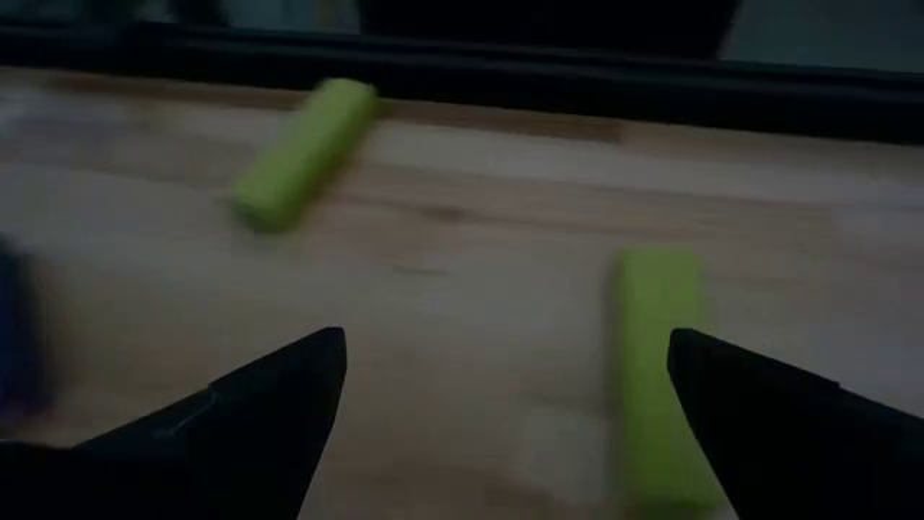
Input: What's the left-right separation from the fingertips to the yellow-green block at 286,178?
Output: Probably 0.08 meters to the left.
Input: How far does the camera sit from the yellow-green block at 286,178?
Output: Depth: 0.18 meters.
